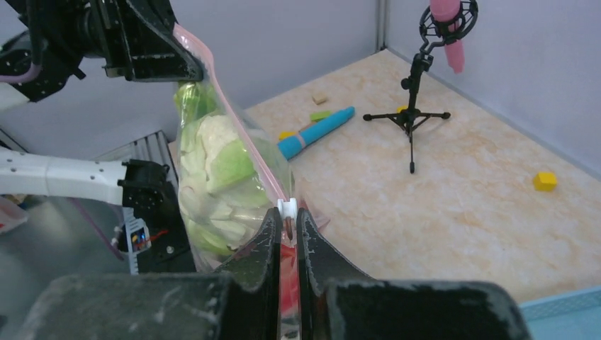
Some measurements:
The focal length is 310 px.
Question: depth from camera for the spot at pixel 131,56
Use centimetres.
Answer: 30.4

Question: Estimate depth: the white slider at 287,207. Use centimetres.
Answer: 13.9

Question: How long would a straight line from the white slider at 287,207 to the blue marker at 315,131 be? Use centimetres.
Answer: 58.6

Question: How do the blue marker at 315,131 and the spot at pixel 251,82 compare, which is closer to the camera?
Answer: blue marker at 315,131

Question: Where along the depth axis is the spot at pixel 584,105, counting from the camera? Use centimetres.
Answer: 55.6

